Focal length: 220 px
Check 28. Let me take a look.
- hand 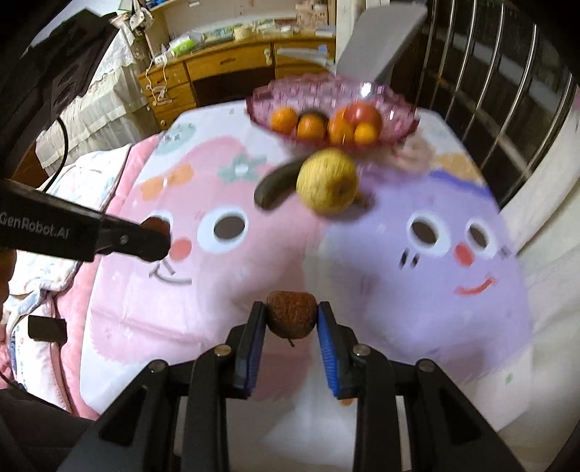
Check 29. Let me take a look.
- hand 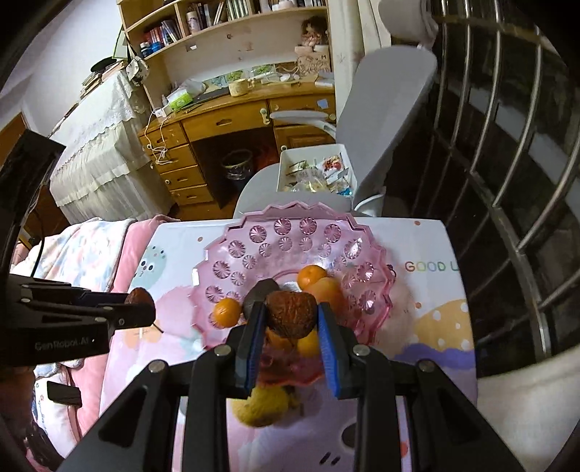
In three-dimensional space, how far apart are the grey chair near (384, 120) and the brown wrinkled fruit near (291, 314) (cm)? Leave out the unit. 46.2
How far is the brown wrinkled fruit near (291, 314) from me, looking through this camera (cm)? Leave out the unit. 11.2
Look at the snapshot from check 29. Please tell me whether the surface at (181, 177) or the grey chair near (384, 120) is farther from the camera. surface at (181, 177)
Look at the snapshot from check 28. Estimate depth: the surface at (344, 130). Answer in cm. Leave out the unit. 25.9
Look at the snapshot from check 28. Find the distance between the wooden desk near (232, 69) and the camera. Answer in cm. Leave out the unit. 86.2
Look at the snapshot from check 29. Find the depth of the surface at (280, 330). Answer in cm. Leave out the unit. 11.3
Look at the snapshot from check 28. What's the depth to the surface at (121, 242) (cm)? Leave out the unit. 9.3
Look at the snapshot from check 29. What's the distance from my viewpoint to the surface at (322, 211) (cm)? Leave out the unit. 34.6
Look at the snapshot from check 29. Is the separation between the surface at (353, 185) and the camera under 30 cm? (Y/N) N
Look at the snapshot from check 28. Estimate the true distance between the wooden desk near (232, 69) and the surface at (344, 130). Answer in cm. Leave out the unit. 107.8
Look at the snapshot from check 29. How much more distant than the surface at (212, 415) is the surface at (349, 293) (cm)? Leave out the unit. 26.0
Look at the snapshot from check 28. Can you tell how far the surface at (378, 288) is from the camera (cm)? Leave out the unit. 21.7
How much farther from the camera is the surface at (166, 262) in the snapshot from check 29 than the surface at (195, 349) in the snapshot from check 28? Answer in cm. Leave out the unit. 21.9
